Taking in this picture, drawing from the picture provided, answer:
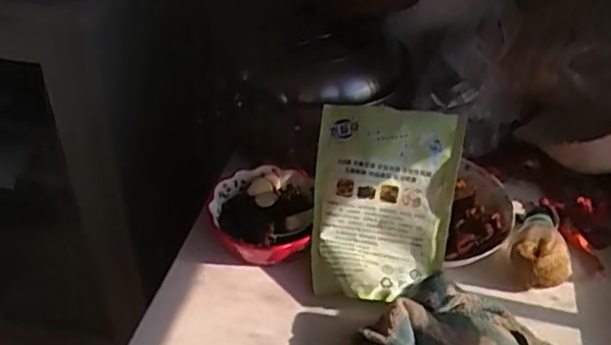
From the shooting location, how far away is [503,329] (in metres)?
0.599

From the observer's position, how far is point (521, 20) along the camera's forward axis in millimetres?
826

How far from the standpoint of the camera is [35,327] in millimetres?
1427

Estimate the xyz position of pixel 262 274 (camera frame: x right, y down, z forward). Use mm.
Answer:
(-47, 112, 669)

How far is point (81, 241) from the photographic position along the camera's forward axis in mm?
1335

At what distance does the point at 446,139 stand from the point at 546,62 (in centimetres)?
27.3

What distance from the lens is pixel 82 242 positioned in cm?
133.9

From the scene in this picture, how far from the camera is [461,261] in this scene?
26.12 inches

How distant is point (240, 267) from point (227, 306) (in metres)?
0.054

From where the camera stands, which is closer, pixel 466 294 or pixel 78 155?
pixel 466 294

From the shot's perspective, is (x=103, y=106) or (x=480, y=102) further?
(x=103, y=106)

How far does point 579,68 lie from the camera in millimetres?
788

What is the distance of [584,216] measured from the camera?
2.448 feet

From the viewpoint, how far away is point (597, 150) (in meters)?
0.758

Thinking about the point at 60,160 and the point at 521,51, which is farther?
the point at 60,160

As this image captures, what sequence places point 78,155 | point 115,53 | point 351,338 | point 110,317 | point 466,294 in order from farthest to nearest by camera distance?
point 110,317, point 78,155, point 115,53, point 466,294, point 351,338

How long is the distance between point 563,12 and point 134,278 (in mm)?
1099

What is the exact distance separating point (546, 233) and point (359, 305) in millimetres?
222

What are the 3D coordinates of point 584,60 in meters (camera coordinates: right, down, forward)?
(0.359, -0.145, 0.789)

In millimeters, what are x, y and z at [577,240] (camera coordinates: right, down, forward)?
(320, 80, 721)

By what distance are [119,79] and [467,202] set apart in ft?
1.673

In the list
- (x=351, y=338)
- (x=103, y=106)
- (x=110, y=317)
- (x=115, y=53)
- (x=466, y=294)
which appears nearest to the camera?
(x=351, y=338)

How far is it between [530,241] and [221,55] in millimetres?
469
